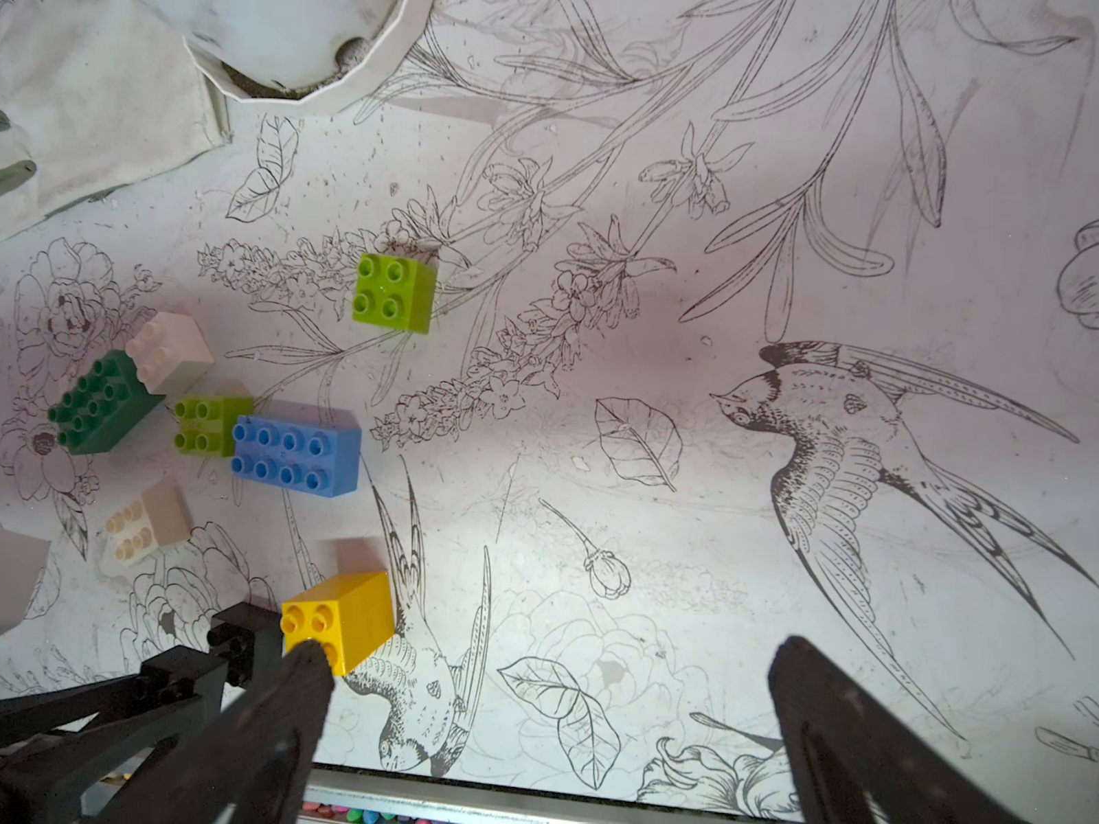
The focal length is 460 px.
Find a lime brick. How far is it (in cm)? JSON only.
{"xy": [208, 423], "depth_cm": 25.3}
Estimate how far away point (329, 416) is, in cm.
25.5
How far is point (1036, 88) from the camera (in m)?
0.17
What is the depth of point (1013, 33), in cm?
17.1
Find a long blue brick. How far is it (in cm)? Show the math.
Position in the image: (295, 450)
Endpoints: (233, 449), (358, 463)
Apparent size = √((358 − 233)² + (463 − 449)²) = 126 px
Actual size ≈ 6.8 cm
Distance from the camera = focal length × actual size / apparent size = 460 × 6.8 / 126 = 24.8 cm
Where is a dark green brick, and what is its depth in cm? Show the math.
Position in the image: (102, 403)
Endpoints: (61, 444), (138, 372)
Apparent size = √((138 − 61)² + (444 − 372)²) = 105 px
Actual size ≈ 6.4 cm
Distance from the camera = focal length × actual size / apparent size = 460 × 6.4 / 105 = 28.0 cm
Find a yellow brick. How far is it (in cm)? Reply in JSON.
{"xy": [337, 616], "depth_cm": 21.0}
